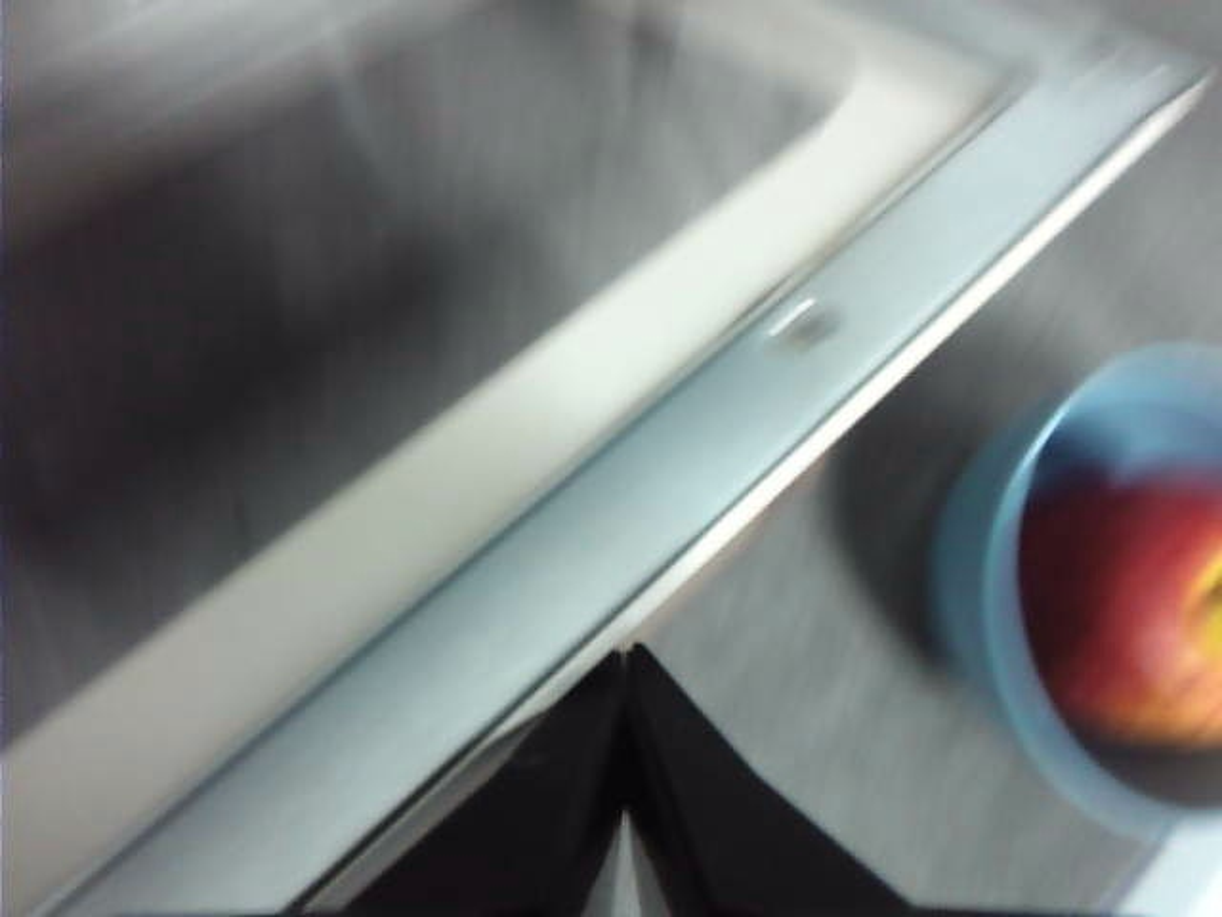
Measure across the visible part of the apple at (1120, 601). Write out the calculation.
Actual size ~ 6.8 cm
Endpoints: (1120, 486), (1120, 738)
Apparent size = 738 - 486 = 252 px
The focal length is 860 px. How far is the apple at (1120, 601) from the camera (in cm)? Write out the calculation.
Depth = focal length * actual size / apparent size = 860 * 6.8 / 252 = 23.2 cm
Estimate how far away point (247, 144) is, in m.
0.224
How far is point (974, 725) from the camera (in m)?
0.268
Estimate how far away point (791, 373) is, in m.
0.136
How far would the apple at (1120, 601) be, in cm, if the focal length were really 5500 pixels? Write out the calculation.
Depth = focal length * actual size / apparent size = 5500 * 6.8 / 252 = 148.4 cm
